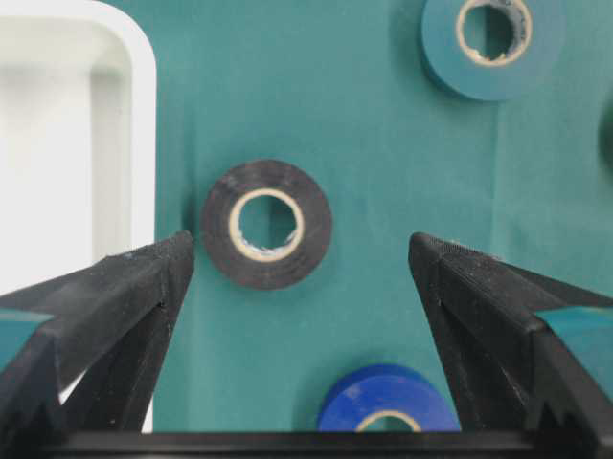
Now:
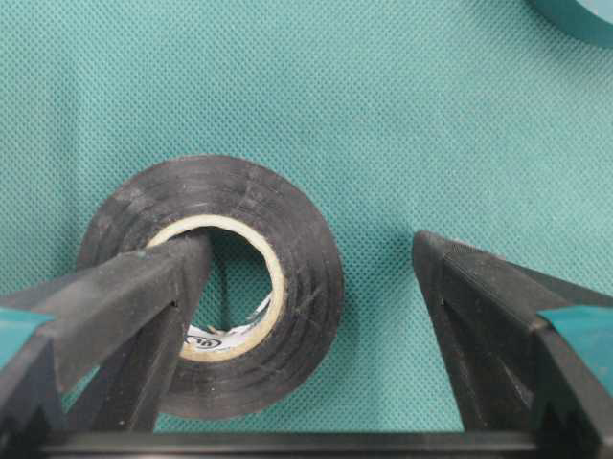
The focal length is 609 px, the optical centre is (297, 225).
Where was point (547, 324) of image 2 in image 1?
on the gripper
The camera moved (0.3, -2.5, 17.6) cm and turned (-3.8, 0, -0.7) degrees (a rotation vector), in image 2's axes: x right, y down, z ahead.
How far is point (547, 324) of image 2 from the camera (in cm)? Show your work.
Match in image 1: it moves with the camera, so can't triangulate
Depth by eye: about 8.9 cm
